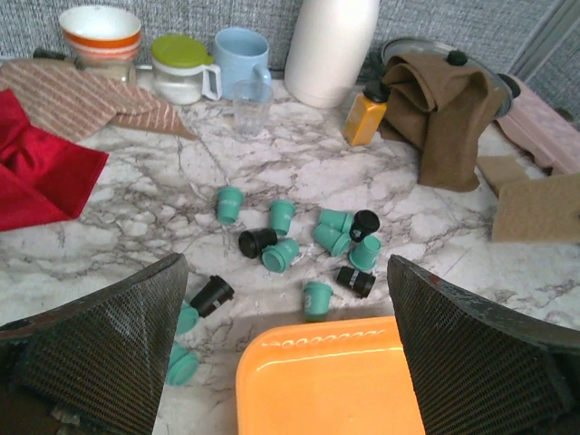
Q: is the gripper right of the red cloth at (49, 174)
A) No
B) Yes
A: B) Yes
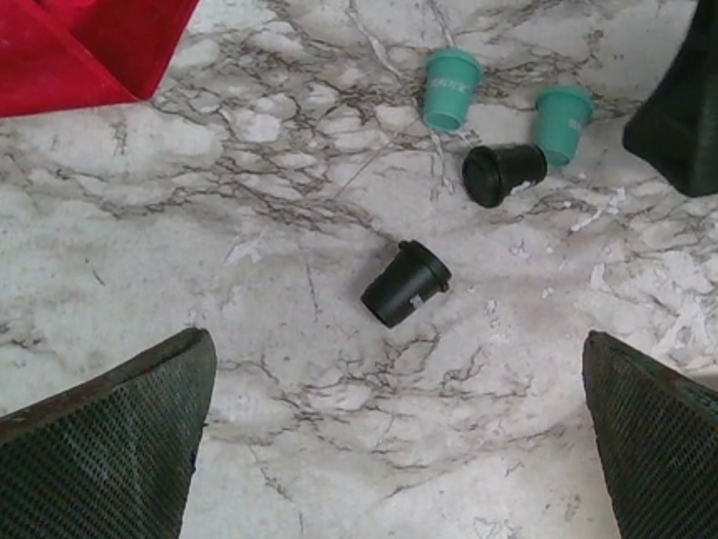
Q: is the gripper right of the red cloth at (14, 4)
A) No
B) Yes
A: B) Yes
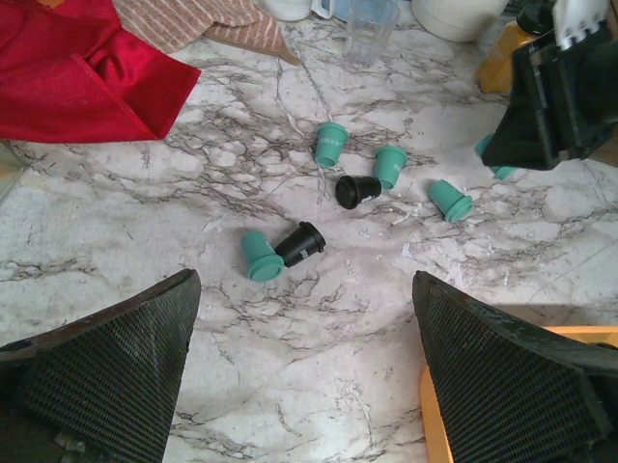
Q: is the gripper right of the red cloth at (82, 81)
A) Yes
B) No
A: A) Yes
